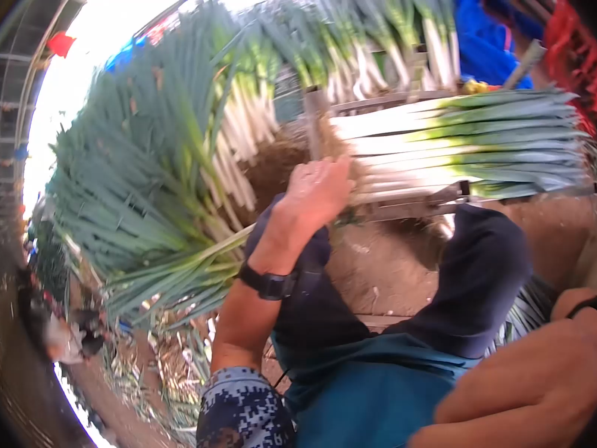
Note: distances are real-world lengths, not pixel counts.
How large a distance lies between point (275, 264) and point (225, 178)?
0.621 meters

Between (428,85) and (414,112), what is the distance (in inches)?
11.74

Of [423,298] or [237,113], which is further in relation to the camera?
[237,113]

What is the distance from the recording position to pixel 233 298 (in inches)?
11.09

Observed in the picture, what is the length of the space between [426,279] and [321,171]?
1.979ft

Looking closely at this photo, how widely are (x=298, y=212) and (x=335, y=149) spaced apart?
1.033 ft

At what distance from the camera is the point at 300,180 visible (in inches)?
12.13

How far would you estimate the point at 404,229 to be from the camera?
0.687m

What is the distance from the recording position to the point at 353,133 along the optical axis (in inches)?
21.86

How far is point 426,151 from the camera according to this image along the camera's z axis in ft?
1.588

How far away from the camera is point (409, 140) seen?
49.9 cm

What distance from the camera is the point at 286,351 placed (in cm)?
38.5

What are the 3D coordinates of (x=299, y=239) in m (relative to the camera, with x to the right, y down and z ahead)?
(0.002, 0.018, 0.277)

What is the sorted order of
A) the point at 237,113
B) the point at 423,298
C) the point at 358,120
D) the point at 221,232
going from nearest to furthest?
1. the point at 358,120
2. the point at 423,298
3. the point at 237,113
4. the point at 221,232

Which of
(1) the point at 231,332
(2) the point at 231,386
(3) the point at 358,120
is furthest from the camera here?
(3) the point at 358,120

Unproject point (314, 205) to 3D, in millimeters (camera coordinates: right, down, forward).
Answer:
(20, -23, 282)

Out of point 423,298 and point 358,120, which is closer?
point 358,120

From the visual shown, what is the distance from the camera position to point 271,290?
28.1cm

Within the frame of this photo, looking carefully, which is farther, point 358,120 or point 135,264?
point 135,264

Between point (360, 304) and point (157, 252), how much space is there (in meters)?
0.771

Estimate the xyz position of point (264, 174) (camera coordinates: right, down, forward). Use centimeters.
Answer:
(-12.5, -18.1, 82.3)

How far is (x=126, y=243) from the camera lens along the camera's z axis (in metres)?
0.698

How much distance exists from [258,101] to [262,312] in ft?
2.692
